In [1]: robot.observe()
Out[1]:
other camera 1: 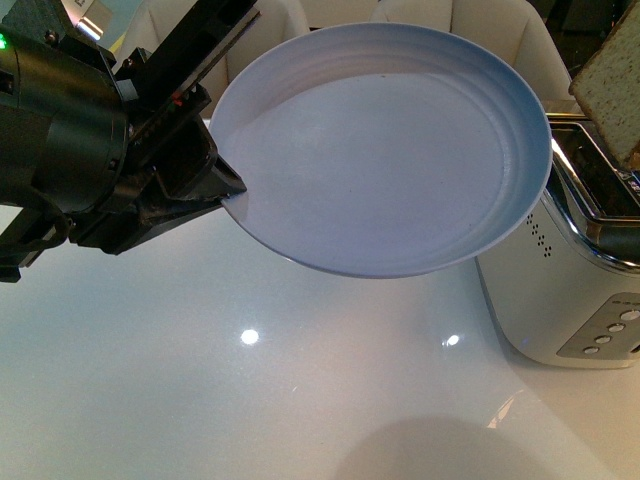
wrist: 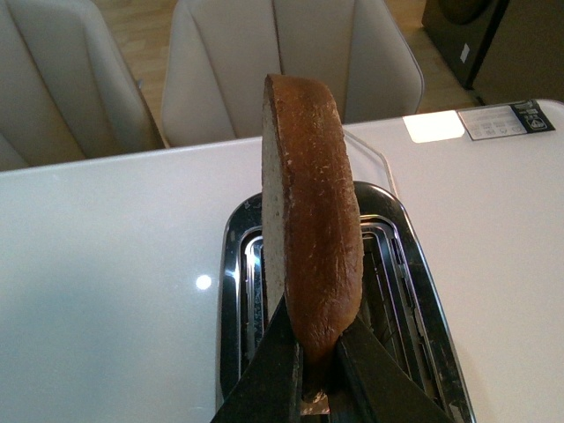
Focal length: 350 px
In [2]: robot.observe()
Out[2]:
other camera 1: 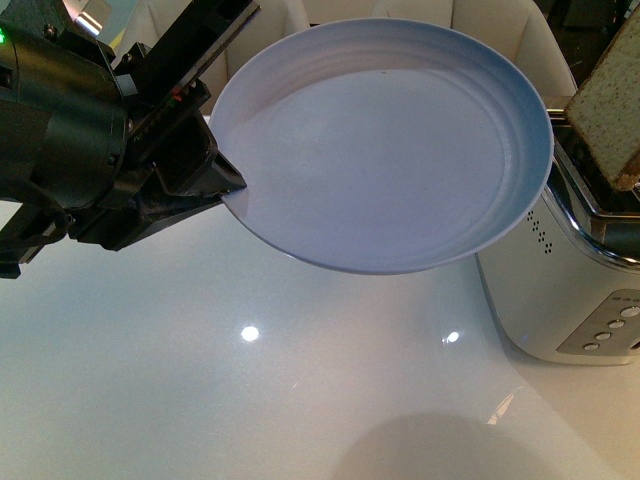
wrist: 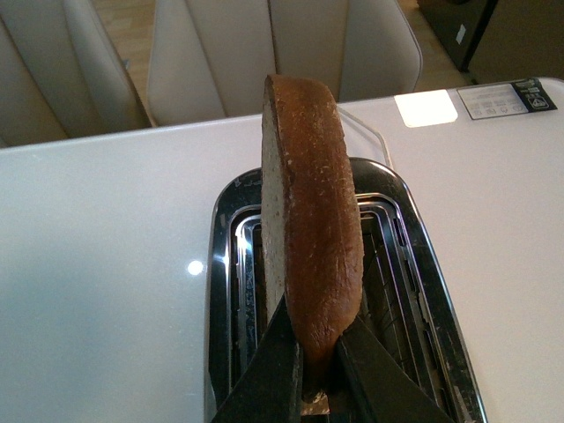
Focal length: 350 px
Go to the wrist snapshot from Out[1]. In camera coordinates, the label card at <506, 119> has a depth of 574 millimetres.
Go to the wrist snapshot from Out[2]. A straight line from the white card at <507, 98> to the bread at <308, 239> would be 622 millimetres long.
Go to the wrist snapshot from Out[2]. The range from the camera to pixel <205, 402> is 195 millimetres.
